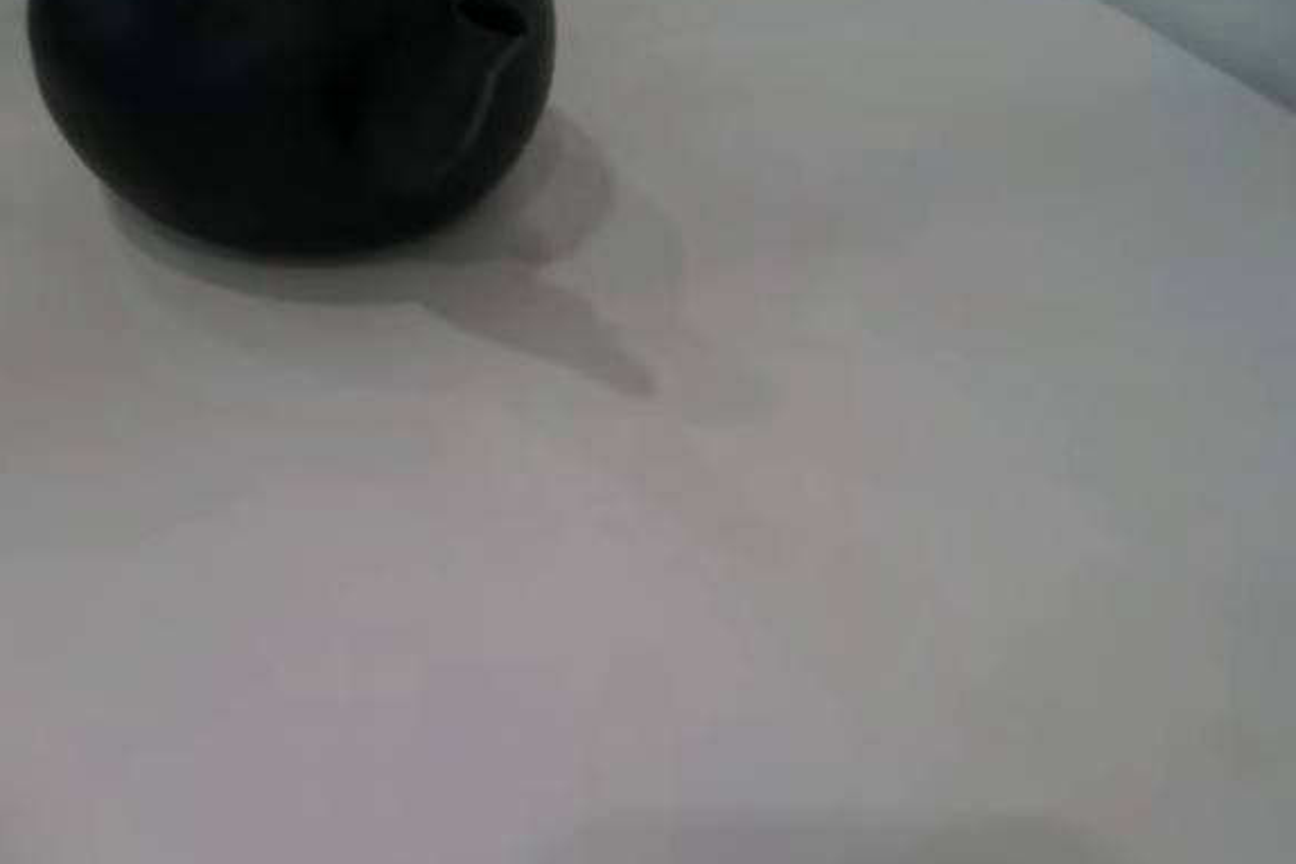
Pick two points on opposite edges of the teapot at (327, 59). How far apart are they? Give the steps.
Physical span ≈ 12.4 cm
Edge pixels: (34, 59), (554, 59)
Span in pixels = 554 − 34 = 520 px
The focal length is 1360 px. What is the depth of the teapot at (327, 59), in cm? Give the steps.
Distance from the camera = focal length × physical span ÷ span in pixels = 1360 × 12.4 ÷ 520 = 32.4 cm
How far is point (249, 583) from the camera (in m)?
0.259
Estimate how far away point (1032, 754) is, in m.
0.238
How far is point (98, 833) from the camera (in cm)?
21.6
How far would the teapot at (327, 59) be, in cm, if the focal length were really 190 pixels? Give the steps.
Distance from the camera = focal length × physical span ÷ span in pixels = 190 × 12.4 ÷ 520 = 4.5 cm
